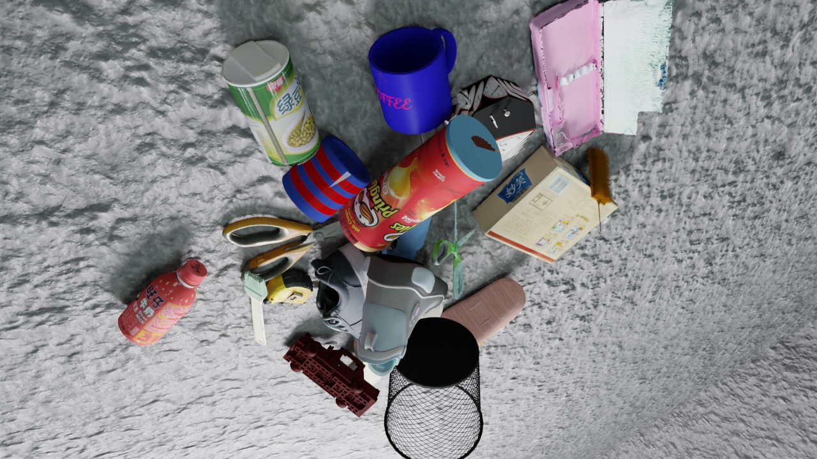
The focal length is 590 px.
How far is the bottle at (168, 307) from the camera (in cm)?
77.1
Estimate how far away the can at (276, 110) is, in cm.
60.8
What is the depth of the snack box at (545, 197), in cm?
94.2
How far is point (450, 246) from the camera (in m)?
0.88
